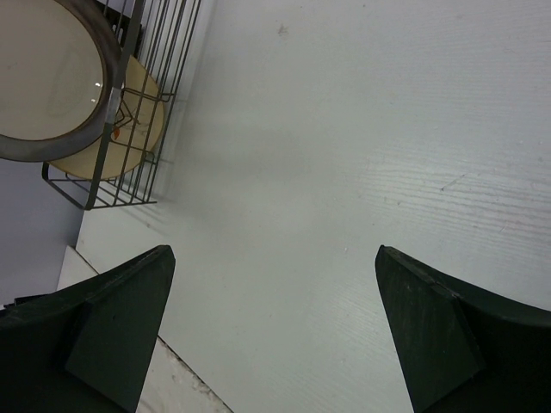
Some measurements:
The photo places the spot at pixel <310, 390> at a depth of 313 mm.
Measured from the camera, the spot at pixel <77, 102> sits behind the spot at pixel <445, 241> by 191 mm.
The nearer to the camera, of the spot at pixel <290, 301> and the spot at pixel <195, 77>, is the spot at pixel <290, 301>.
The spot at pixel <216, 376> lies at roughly 398 mm from the camera.
